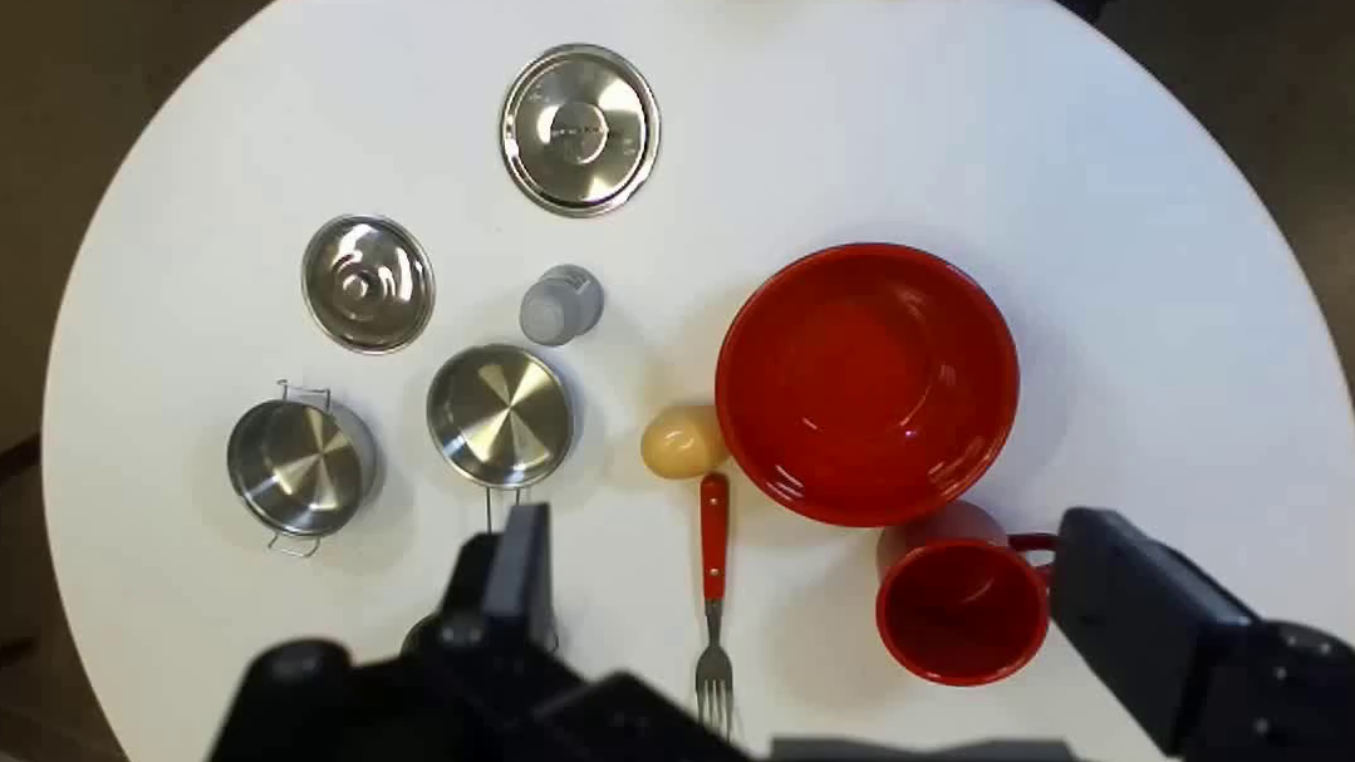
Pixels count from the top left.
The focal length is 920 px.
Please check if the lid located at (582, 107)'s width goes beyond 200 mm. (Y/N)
N
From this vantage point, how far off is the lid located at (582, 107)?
The depth is 55.3 cm.
